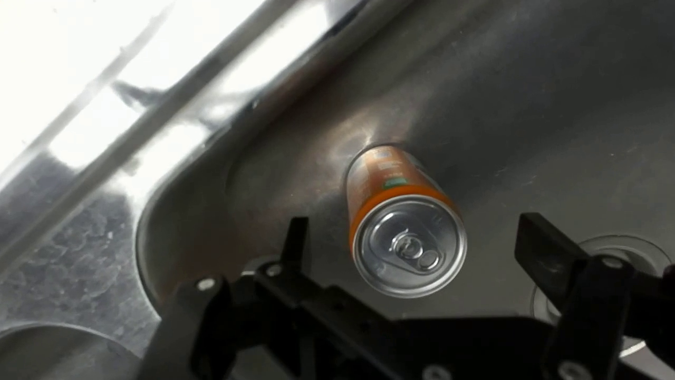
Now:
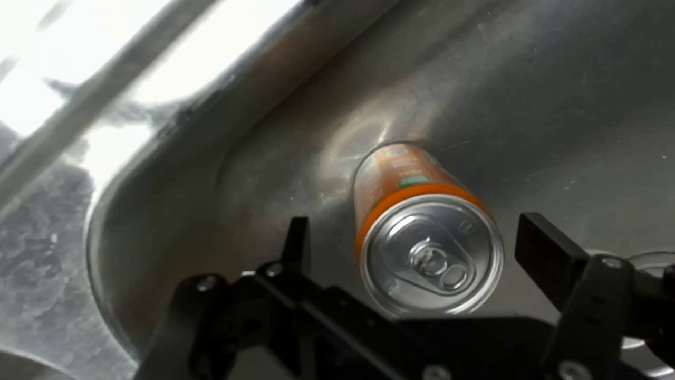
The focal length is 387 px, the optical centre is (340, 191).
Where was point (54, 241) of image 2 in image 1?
[110, 238]
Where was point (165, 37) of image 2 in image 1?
[200, 80]
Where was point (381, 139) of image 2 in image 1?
[369, 142]
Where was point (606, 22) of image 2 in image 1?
[562, 39]
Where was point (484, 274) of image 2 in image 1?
[453, 257]
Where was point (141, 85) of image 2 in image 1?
[181, 116]
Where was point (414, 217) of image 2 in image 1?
[396, 213]
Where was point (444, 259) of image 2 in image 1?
[420, 246]
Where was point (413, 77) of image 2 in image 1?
[396, 88]
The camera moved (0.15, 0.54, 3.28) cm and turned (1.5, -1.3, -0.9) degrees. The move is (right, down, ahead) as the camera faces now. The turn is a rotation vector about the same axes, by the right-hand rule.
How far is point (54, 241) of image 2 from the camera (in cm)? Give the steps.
Match in image 1: (110, 238)
Lens distortion: small
Corrected for the turn = (110, 238) rotated by (-1.5, 1.3, 0.9) degrees = (120, 244)
Shift in x = 120 - 54 = 66 px
Pixels from centre = 120 - 340 = -220 px
Depth = (focal length · move right - pixels from centre · move ahead) / shift = (387 · 0.15 - (-220) · 3.28) / 66 = (58.05 - (-721.6)) / 66 = 779.65 / 66 = 11.8 cm
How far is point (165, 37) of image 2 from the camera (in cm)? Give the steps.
Match in image 1: (200, 80)
Lens distortion: small
Corrected for the turn = (200, 80) rotated by (-1.5, 1.3, 0.9) degrees = (212, 90)
Shift in y = 90 - 37 = 53 px
Pixels from centre = 90 - 191 = -101 px
Depth = (focal length · move down - pixels from centre · move ahead) / shift = (387 · 0.54 - (-101) · 3.28) / 53 = (208.98 - (-331.28)) / 53 = 540.26 / 53 = 10.2 cm
